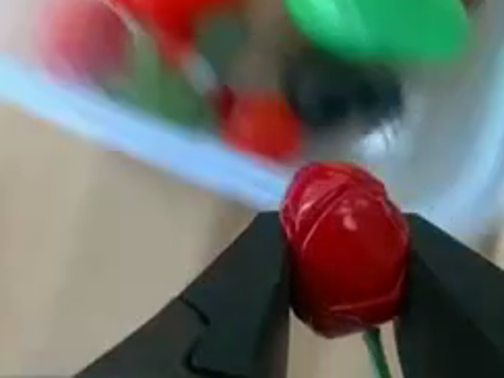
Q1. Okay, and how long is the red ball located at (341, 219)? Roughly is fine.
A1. 2 cm

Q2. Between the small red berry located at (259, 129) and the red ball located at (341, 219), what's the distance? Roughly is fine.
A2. 10 cm

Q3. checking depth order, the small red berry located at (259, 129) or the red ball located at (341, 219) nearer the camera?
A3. the red ball

